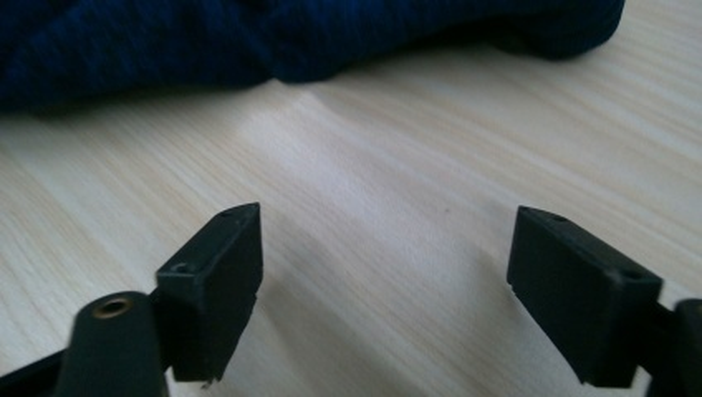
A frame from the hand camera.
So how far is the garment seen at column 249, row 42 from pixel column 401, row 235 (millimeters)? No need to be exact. 92 mm
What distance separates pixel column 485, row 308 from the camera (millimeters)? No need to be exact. 107 mm
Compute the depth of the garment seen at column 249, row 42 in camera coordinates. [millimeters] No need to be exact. 135 mm
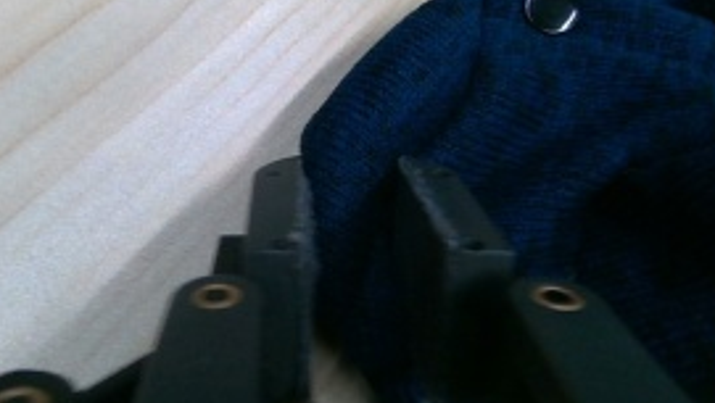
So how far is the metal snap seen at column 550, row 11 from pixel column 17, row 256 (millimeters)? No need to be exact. 106 mm
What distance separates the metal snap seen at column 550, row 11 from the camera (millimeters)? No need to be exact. 106 mm
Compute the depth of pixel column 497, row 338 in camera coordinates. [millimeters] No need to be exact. 74 mm
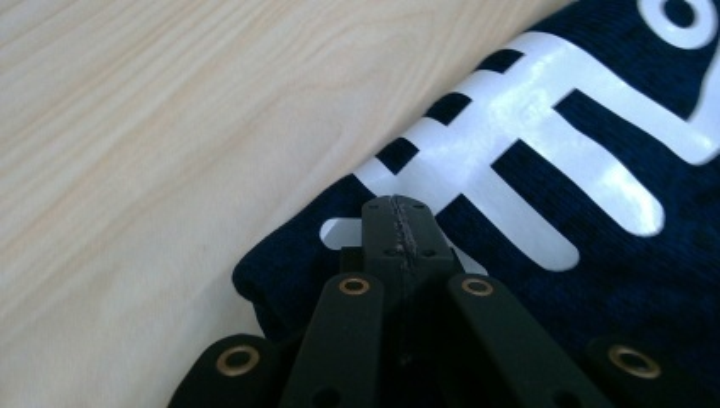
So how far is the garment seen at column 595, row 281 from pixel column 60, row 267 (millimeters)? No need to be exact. 157 mm
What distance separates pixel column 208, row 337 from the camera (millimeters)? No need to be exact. 109 mm
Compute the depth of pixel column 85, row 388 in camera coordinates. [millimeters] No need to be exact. 102 mm
